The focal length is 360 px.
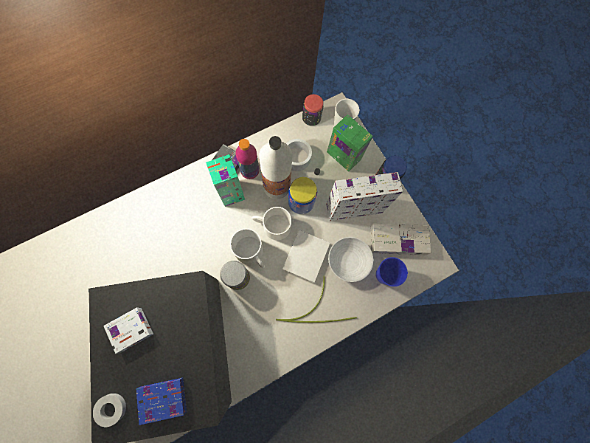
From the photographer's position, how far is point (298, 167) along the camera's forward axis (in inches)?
45.57

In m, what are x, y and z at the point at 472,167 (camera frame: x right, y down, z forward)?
(1.040, -0.314, 2.101)

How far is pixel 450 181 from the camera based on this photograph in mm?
2074

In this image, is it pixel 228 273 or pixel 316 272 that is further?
pixel 316 272

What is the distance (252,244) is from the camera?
3.663 ft

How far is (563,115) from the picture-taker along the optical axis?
2216mm

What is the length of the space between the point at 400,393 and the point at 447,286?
1.313 metres

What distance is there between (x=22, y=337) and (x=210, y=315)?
0.599 m

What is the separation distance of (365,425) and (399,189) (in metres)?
0.570

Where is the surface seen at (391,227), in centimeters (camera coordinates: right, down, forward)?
(29.8, 1.9, 111.1)

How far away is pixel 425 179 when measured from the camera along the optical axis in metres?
2.072

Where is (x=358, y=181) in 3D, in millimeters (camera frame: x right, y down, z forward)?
(170, -108, 965)

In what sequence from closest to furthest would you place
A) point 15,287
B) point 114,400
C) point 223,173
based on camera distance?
point 114,400, point 223,173, point 15,287

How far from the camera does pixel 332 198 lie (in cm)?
104.6

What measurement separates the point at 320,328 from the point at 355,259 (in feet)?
0.766

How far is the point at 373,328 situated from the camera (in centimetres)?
168.9

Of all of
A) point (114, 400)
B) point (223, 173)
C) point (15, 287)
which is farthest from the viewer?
point (15, 287)

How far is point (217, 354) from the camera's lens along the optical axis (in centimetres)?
89.5

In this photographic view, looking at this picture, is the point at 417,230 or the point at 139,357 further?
the point at 417,230

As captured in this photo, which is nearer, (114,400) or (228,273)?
(114,400)

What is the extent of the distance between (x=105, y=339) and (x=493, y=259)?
6.231ft

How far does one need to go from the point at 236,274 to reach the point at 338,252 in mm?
329

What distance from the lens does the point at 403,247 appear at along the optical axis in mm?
1096
